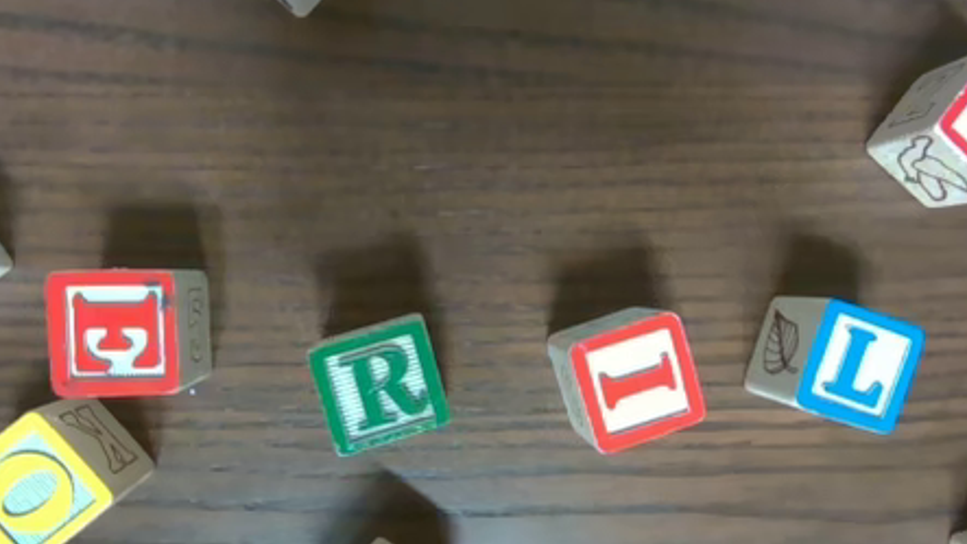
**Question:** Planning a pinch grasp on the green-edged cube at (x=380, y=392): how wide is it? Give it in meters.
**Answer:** 0.029 m

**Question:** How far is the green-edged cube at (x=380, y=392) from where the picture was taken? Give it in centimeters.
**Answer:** 17.8 cm

